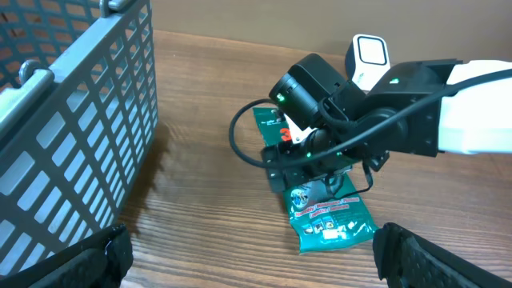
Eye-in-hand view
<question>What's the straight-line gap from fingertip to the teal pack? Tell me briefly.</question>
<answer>Approximately 12.8 in.</answer>
